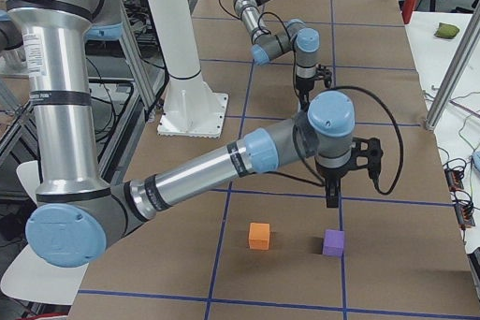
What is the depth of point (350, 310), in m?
1.004
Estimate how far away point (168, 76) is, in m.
1.316
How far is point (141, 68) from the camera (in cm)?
129.8
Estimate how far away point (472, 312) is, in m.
0.999
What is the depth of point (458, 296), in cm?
102.9
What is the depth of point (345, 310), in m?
1.002
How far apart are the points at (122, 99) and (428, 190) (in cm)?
106.1
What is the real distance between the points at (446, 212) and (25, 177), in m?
1.662
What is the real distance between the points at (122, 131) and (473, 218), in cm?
123.4
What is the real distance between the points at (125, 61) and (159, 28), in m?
0.215
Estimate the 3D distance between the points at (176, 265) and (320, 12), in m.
1.690
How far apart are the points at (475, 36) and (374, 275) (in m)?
0.825
